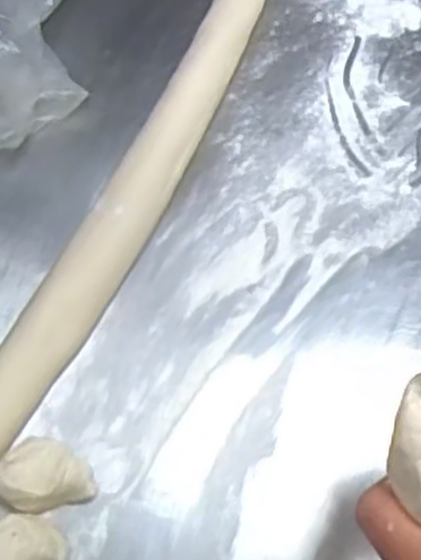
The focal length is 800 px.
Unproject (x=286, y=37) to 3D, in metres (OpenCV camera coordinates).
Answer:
(0.067, -0.213, 0.683)

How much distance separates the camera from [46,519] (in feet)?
1.760

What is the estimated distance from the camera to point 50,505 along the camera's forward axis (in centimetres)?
52.6

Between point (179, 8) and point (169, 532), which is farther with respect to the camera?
point (179, 8)

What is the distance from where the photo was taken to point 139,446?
1.797 ft

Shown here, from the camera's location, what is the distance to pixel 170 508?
0.535 meters

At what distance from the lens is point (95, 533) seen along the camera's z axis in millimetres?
531

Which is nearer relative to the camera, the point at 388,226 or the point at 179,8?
the point at 388,226

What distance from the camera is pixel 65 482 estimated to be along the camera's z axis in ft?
1.695

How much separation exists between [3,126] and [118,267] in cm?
14.9

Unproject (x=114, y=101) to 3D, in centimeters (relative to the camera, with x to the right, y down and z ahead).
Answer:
(-8.1, -15.0, 66.1)

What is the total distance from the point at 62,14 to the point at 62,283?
0.901 feet

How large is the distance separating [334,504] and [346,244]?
181mm

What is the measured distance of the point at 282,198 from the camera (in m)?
0.616

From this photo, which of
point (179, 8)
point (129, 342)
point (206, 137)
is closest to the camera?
point (129, 342)

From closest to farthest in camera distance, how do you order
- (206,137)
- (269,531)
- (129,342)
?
(269,531), (129,342), (206,137)

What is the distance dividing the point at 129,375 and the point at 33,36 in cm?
27.6

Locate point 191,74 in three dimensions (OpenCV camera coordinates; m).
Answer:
(-0.015, -0.166, 0.629)

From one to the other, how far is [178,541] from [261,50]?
1.299ft

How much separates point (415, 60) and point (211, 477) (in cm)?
37.8

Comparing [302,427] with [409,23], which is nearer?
[302,427]

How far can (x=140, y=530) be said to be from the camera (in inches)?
20.95

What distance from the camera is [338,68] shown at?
66.0 cm
